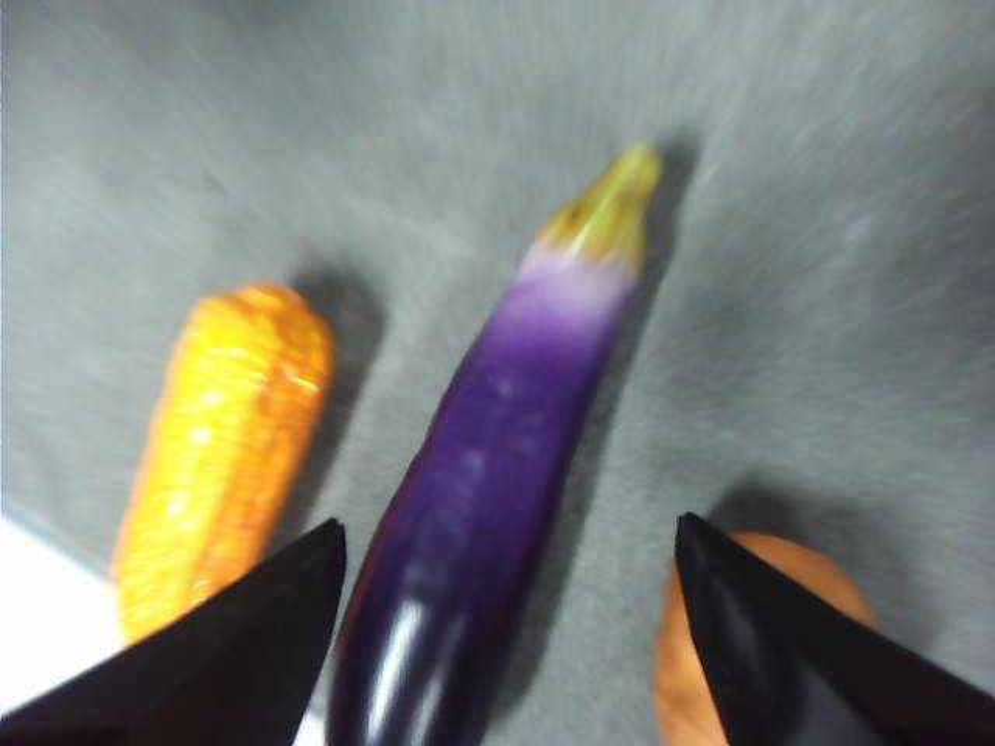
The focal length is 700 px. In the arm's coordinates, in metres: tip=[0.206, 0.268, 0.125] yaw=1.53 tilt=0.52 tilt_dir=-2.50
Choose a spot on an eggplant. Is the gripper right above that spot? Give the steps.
Eggplant: at (498, 453)
Spot straight below the gripper: (620, 476)
Error right in the image ≈ -0.023 m
Error up in the image ≈ 0.010 m
Image right, in the arm's axes = (cos(yaw), sin(yaw)) = (cos(1.53), sin(1.53)) = (0.041, 0.999)
Image up, in the arm's axes = (-sin(yaw), cos(yaw)) = (-0.999, 0.041)
Move = error right × image right + error up × image up = -0.023 × (0.041, 0.999) + 0.010 × (-0.999, 0.041) = (-0.011, -0.023) m
New position = tip + move = (0.206, 0.268) + (-0.011, -0.023) = (0.195, 0.245) m
Distance to move = √((-0.011)² + (-0.023)²) = 0.025 m
Lined up (within 0.02 m)? 0.025 ≥ 0.02, so no
